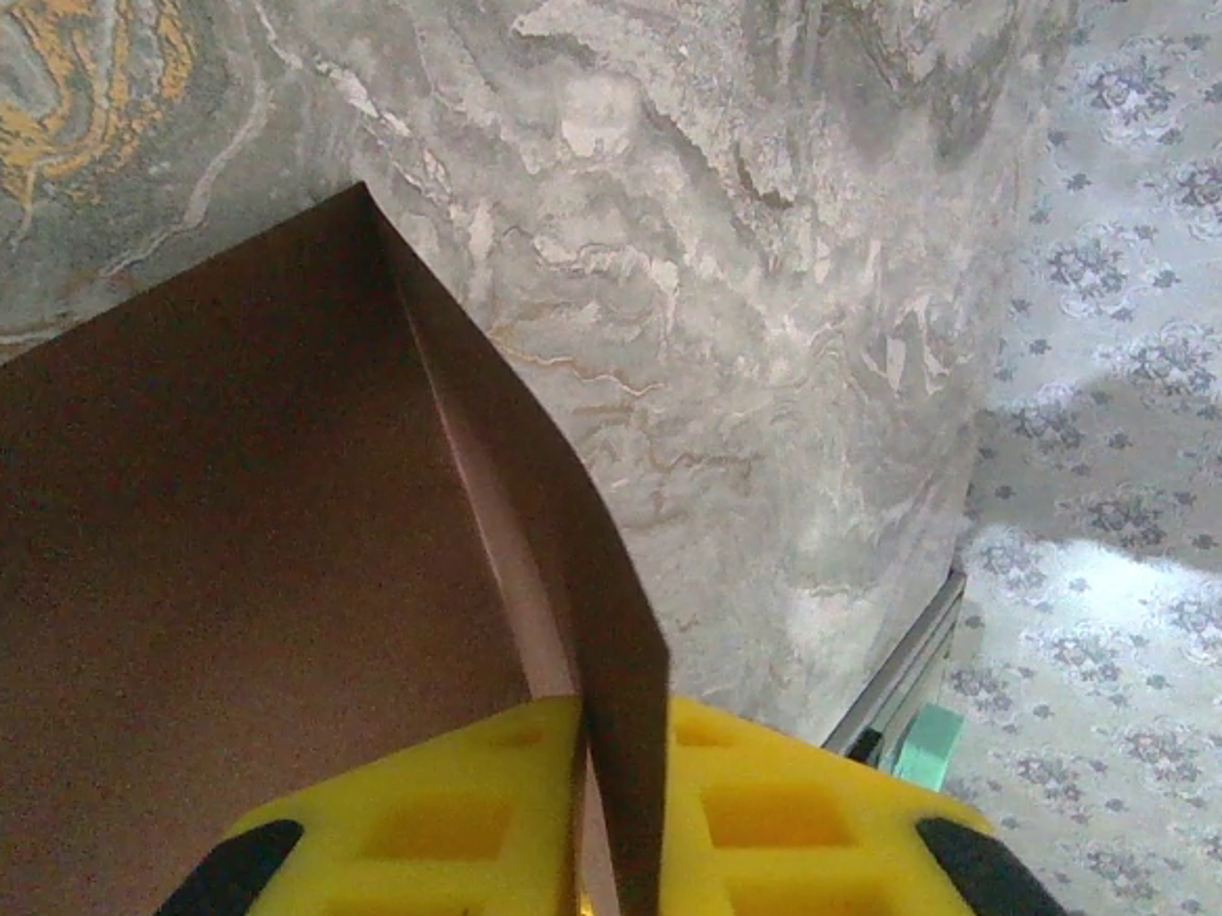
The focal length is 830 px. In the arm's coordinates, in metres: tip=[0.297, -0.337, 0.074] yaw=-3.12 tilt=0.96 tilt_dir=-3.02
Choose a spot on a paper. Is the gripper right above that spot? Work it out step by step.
Paper: at (208, 556)
Going straight down, the gripper lands at: (314, 593)
Offset right in the image ≈ -0.015 m
Offset up in the image ≈ 0.012 m
Image right, in the arm's axes = (cos(yaw), sin(yaw)) = (cos(-3.12), sin(-3.12)) = (-1.000, -0.022)
Image up, in the arm's axes = (-sin(yaw), cos(yaw)) = (0.022, -1.000)
Move = offset right × image right + offset up × image up = -0.015 × (-1.000, -0.022) + 0.012 × (0.022, -1.000) = (0.015, -0.012) m
Goal = tip + move = (0.297, -0.337) + (0.015, -0.012) = (0.312, -0.349) m
Distance to move = √(0.015² + (-0.012)²) = 0.019 m
Lined up (within 0.02 m)? 0.019 < 0.02, so yes
